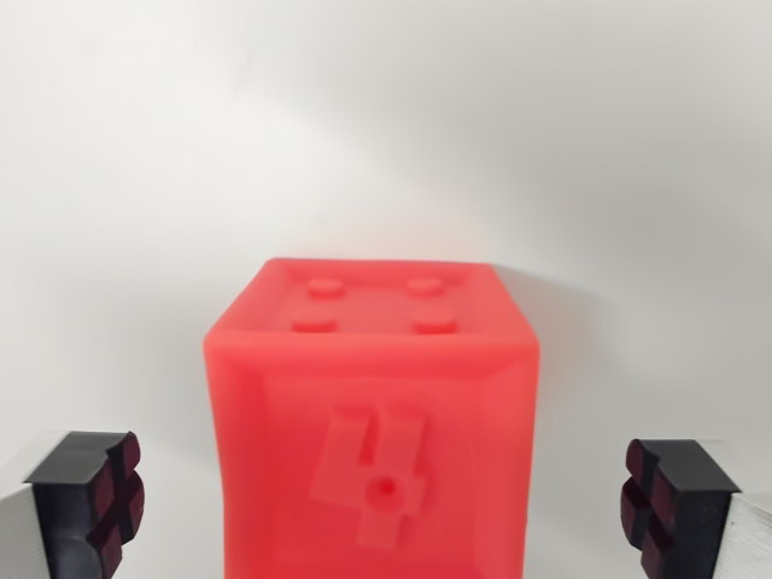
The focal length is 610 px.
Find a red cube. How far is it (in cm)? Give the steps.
Position in the image: (374, 382)
Edges: (215, 419), (533, 419)
Apparent size = 533 - 215 = 318 px
Actual size ~ 5.3 cm
Depth = focal length * actual size / apparent size = 610 * 5.3 / 318 = 10.2 cm
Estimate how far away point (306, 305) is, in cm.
11.5
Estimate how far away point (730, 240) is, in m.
0.145
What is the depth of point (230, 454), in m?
0.101
